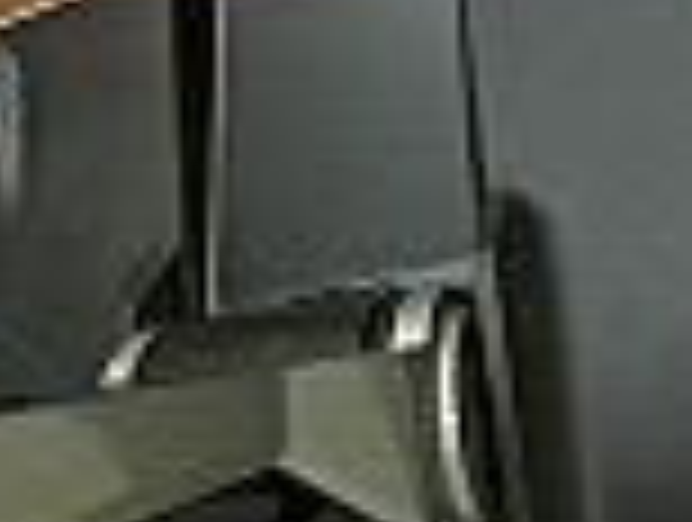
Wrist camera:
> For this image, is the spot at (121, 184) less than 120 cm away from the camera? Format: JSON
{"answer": true}
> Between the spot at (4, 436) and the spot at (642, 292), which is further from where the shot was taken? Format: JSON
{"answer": "spot at (642, 292)"}
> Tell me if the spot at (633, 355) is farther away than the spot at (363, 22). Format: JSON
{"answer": false}
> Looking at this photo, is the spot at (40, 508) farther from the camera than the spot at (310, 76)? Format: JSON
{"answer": false}
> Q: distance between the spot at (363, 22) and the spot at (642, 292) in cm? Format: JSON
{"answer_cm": 24.6}
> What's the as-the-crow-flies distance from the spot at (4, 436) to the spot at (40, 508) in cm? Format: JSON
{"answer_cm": 1.7}
